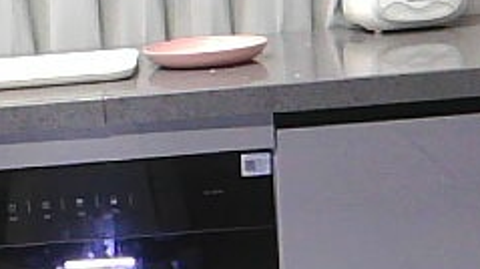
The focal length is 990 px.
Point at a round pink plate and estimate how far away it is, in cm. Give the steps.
Location: (233, 55)
Edge pixels: (145, 54), (262, 49)
Span in pixels = √((262 − 145)² + (54 − 49)²) = 117 px
True span ≈ 18.4 cm
Depth = focal length × true span / span in pixels = 990 × 18.4 / 117 = 155.7 cm
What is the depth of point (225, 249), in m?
1.41
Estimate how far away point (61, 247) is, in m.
1.41
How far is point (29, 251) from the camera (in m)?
1.41
